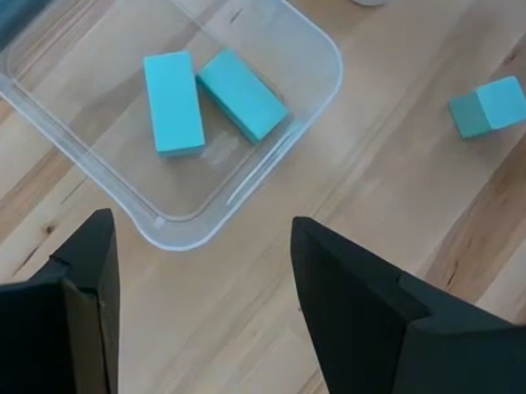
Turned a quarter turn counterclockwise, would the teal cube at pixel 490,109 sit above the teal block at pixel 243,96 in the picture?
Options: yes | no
yes
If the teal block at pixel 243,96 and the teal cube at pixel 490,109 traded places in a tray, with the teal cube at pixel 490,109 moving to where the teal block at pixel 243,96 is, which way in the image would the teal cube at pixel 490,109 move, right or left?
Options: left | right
left
